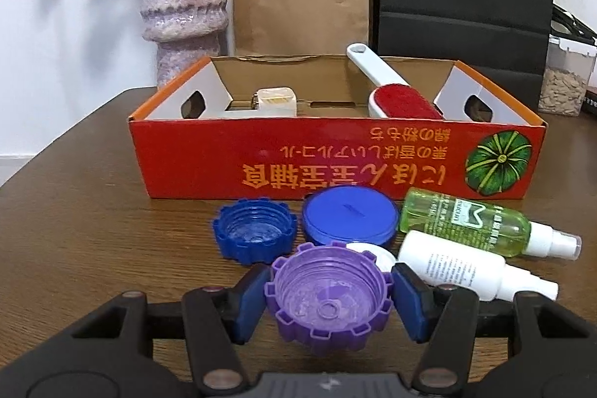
Query: After exchanging the positions of the purple toothed plastic bottle cap at column 329, row 304 and the red-headed white lint brush at column 395, row 95, would the camera see the red-headed white lint brush at column 395, row 95 as the more distant of the two?
Result: no
Query: First claim: the red-headed white lint brush at column 395, row 95 is closer to the camera than the purple toothed plastic bottle cap at column 329, row 304. Second claim: the purple toothed plastic bottle cap at column 329, row 304 is closer to the camera than the red-headed white lint brush at column 395, row 95. Which should be accepted, the first claim or the second claim?
Result: the second claim
